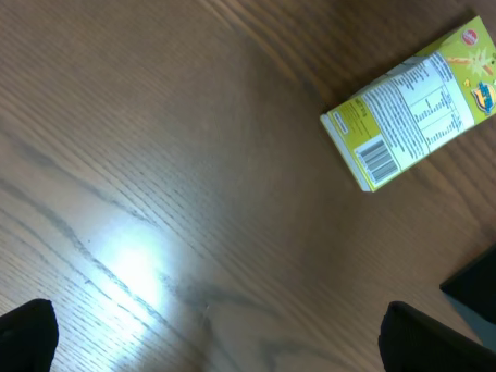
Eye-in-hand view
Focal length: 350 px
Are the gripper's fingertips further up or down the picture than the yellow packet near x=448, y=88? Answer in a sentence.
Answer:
In the picture, the gripper's fingertips appear further down.
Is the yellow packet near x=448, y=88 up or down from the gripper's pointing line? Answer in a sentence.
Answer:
In the tool frame, pointing straight at the yellow packet near x=448, y=88 requires the gripper to move up.
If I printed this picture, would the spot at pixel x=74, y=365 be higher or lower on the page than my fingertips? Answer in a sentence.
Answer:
In the picture, the spot at pixel x=74, y=365 appears lower than the fingertips.
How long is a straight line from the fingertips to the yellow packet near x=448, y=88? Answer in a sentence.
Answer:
Distance from the claw tips to the yellow packet near x=448, y=88 is estimated at 0.298 m.
